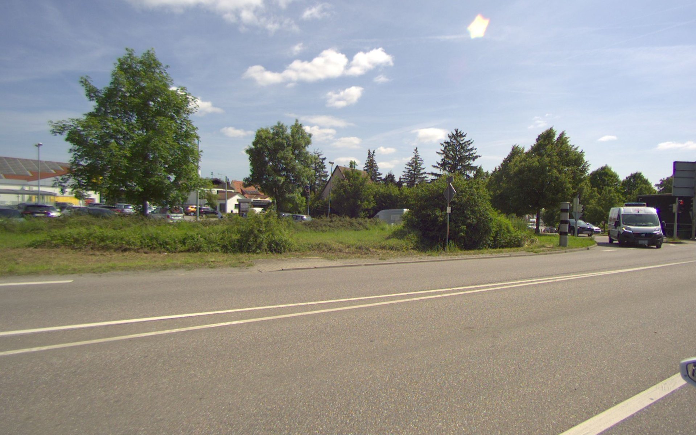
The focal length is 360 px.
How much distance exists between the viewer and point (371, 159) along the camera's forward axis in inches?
2889

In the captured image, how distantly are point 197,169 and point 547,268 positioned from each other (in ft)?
66.7

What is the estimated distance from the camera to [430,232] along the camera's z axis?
21.2 m

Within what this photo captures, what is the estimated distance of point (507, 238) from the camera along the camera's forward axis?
22962mm

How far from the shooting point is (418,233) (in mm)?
22019

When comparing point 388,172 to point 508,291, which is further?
point 388,172

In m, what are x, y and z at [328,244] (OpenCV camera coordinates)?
(-0.93, 1.27, 17.43)

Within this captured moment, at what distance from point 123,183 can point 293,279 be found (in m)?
14.5

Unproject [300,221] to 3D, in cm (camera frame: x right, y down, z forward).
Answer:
(-380, 32, 2870)

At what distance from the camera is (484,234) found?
2312 cm

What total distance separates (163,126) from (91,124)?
4279 mm

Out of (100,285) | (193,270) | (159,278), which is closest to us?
(100,285)

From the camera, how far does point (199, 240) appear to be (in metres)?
14.4

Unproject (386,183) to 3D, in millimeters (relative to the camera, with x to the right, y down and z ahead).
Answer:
(6771, -5825, 62726)

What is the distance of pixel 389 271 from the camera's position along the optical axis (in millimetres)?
9667

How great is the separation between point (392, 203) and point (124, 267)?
43179 millimetres

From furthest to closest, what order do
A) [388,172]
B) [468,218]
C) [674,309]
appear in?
[388,172] → [468,218] → [674,309]

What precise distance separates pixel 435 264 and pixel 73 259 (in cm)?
1126

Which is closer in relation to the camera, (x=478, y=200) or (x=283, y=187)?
(x=478, y=200)

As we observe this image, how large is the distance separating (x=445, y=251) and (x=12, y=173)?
71.1 meters

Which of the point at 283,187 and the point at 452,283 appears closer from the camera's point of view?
the point at 452,283

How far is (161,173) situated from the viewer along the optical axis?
18017 millimetres

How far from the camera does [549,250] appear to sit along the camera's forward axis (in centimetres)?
1656
